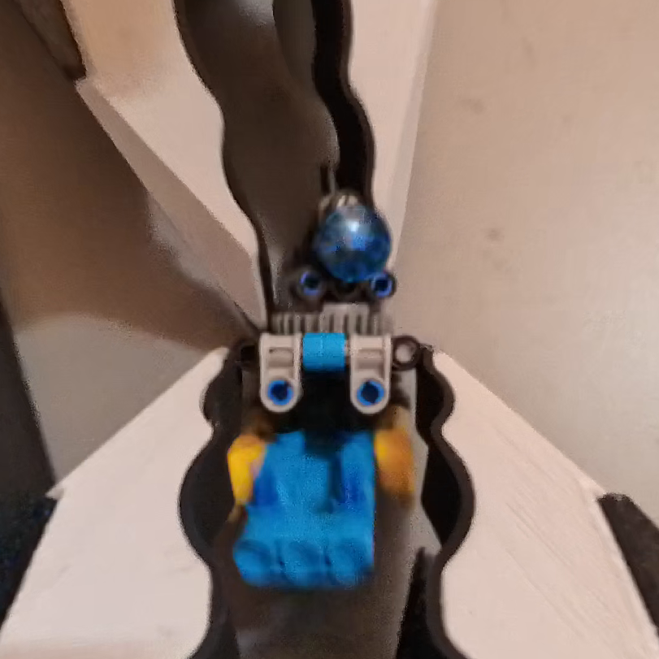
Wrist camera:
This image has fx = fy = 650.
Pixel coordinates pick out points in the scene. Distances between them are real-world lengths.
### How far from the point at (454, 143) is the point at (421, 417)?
Around 9.2 centimeters, point to point.

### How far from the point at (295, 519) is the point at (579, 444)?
Around 7.8 centimeters, point to point.

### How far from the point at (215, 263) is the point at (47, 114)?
Around 9.0 centimeters, point to point.

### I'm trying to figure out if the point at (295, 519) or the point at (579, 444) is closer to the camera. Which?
The nearer one is the point at (295, 519).

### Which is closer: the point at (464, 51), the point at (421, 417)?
The point at (421, 417) is closer.

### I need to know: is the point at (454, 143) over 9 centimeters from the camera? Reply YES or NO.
YES

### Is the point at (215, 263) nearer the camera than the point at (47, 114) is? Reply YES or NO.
YES

